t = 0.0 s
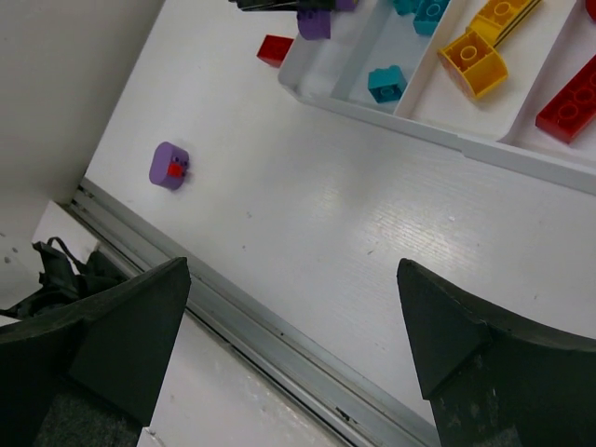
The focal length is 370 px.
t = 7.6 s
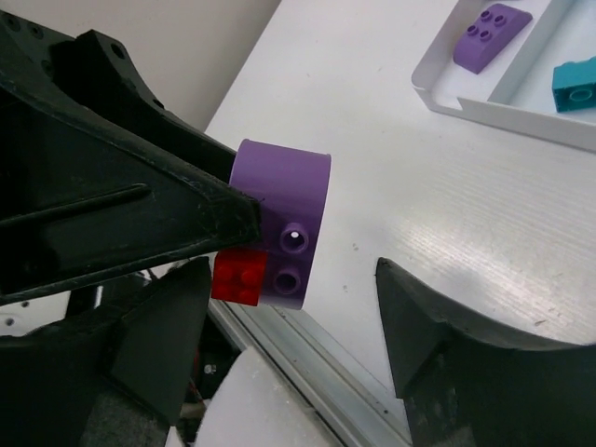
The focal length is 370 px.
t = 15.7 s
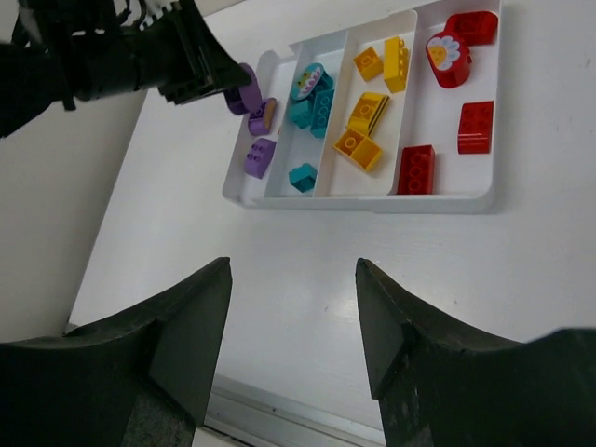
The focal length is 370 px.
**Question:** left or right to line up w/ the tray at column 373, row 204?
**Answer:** Right.

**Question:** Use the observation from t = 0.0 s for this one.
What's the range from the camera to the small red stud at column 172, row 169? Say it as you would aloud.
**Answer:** Fifty centimetres.

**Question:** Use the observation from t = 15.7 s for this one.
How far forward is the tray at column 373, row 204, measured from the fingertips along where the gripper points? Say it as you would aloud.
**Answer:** Twenty centimetres.

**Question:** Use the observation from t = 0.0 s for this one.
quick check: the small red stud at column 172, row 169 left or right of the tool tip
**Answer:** Left.

